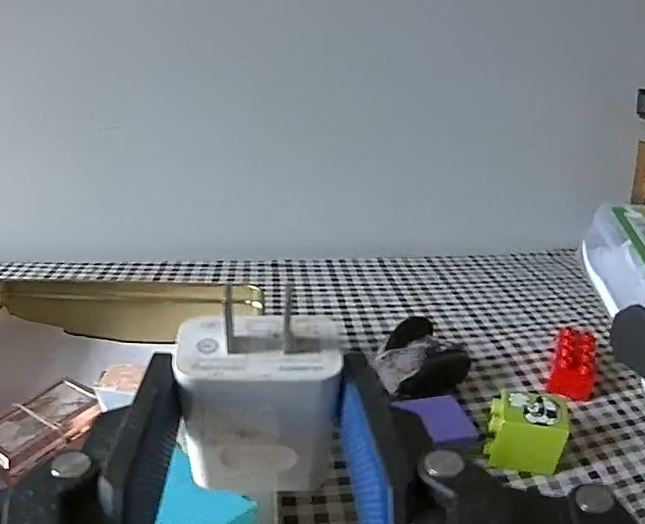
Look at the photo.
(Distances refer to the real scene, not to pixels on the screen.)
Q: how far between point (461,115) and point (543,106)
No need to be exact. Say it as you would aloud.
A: Eleven centimetres.
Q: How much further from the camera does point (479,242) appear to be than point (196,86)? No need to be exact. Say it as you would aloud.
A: Ten centimetres.
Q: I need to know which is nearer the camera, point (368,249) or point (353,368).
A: Point (353,368).
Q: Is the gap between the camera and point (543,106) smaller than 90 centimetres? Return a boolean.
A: True
